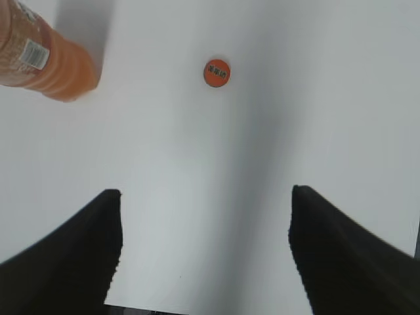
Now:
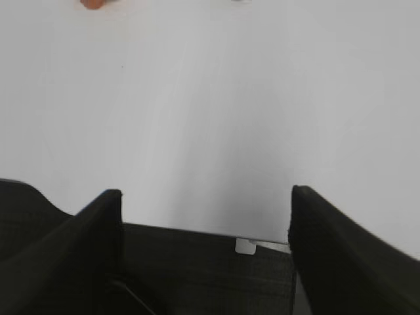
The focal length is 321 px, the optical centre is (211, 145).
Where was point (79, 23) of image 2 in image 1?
[57, 122]
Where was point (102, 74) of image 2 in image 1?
[83, 177]
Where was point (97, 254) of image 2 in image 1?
on the gripper
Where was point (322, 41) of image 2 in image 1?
[296, 140]
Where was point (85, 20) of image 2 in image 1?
[62, 119]
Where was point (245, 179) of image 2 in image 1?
[209, 276]
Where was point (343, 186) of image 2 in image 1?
[291, 283]
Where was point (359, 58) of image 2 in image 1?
[329, 159]
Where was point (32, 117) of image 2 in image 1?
[25, 220]
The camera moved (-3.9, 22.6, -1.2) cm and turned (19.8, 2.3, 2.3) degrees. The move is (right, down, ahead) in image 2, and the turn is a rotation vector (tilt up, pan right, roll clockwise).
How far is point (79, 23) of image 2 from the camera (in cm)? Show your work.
Same point in image 1: (57, 122)
Lens distortion: small
Corrected for the turn = (57, 122) rotated by (-19.8, -2.3, -2.3) degrees = (36, 243)
Disparity in y = 243 − 23 = 220 px
Pixels from centre = 243 − 145 = 98 px
Depth = (focal length × move down − pixels from centre × move ahead) / disparity = (321 × 22.6 − 98 × (-1.2)) / 220 = (7254.6 − (-117.6)) / 220 = 7372.2 / 220 = 33.5 cm
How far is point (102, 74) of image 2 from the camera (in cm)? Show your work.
Same point in image 1: (83, 177)
Lens distortion: small
Corrected for the turn = (83, 177) rotated by (-19.8, -2.3, -2.3) degrees = (57, 306)
Disparity in y = 306 − 74 = 232 px
Pixels from centre = 306 − 145 = 161 px
Depth = (focal length × move down − pixels from centre × move ahead) / disparity = (321 × 22.6 − 161 × (-1.2)) / 232 = (7254.6 − (-193.2)) / 232 = 7447.8 / 232 = 32.1 cm
